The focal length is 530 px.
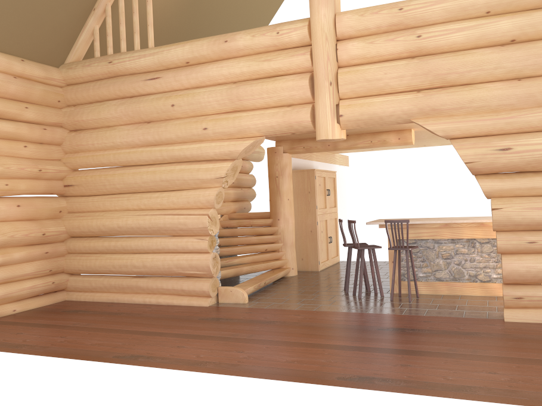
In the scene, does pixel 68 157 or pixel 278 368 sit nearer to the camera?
pixel 278 368

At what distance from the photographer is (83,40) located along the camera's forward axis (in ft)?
32.3

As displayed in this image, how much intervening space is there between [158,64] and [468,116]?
5172mm

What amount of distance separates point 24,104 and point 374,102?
5.96 metres

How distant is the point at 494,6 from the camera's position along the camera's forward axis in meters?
7.11

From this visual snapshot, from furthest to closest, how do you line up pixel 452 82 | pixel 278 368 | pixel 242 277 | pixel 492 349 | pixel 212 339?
pixel 242 277 > pixel 452 82 > pixel 212 339 > pixel 492 349 > pixel 278 368

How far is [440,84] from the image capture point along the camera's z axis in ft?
24.3

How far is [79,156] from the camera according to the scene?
388 inches

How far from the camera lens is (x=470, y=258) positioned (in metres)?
8.85

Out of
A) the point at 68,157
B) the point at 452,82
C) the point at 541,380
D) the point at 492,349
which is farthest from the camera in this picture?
the point at 68,157

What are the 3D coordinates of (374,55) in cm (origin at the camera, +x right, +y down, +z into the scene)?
(150, -216, 774)

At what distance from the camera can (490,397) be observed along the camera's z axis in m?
4.44

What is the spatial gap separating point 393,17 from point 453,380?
5.06m

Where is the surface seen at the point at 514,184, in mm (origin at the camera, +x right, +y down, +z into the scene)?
(3220, -248, 7049)

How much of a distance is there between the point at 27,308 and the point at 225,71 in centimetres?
530

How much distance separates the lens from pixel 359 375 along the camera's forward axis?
511cm

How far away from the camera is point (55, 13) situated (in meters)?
9.15

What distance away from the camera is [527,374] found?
495 cm

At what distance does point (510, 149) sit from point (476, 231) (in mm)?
2163

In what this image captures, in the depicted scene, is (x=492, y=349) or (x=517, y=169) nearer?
(x=492, y=349)

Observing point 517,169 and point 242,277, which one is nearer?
point 517,169

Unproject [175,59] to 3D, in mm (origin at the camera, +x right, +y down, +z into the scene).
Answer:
(-1637, -2454, 9006)

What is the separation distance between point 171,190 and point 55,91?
294cm
